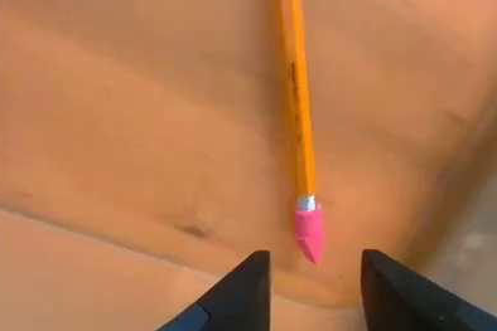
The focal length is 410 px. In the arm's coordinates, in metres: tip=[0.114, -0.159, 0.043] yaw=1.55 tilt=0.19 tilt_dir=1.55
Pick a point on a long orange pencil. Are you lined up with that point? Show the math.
Long orange pencil: at (309, 233)
Spot straight below the gripper: (282, 191)
Error right in the image ≈ 0.010 m
Error up in the image ≈ -0.018 m
Image right, in the arm's axes = (cos(yaw), sin(yaw)) = (cos(1.55), sin(1.55)) = (0.021, 1.000)
Image up, in the arm's axes = (-sin(yaw), cos(yaw)) = (-1.000, 0.021)
Move = error right × image right + error up × image up = 0.010 × (0.021, 1.000) + (-0.018) × (-1.000, 0.021) = (0.018, 0.010) m
Goal = tip + move = (0.114, -0.159) + (0.018, 0.010) = (0.132, -0.149) m
Length of the move = √(0.018² + 0.010²) = 0.021 m
Lined up (within 0.02 m)? 0.021 ≥ 0.02, so no
